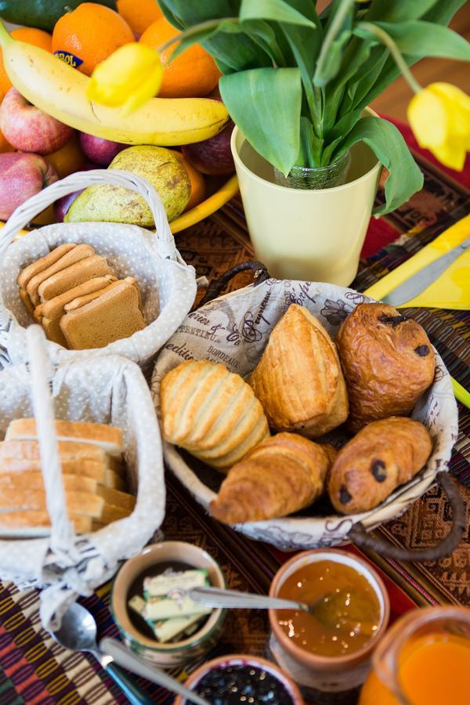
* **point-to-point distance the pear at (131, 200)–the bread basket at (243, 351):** 7.0 inches
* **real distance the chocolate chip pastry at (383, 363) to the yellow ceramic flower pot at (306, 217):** 6.2 inches
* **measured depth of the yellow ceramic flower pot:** 35.7 inches
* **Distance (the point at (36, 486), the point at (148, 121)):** 15.2 inches
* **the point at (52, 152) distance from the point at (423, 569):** 21.8 inches
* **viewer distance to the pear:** 37.5 inches
